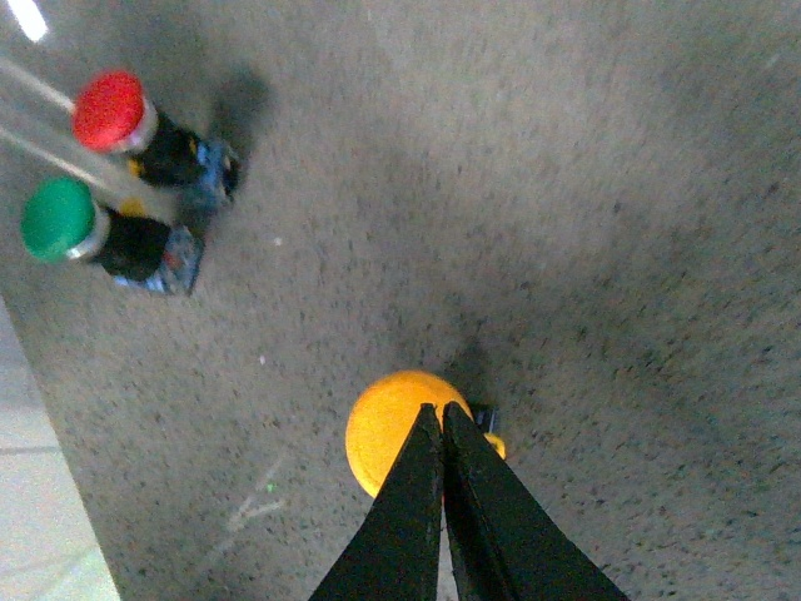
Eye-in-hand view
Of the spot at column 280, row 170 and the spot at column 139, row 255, the spot at column 139, row 255 is higher.
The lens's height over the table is 208 mm.
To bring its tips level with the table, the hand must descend 107 mm.
